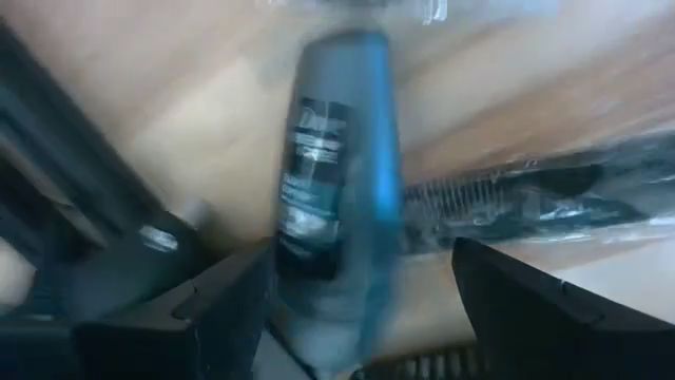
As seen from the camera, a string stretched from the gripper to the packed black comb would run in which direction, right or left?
right
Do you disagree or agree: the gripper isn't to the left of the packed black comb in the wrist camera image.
disagree
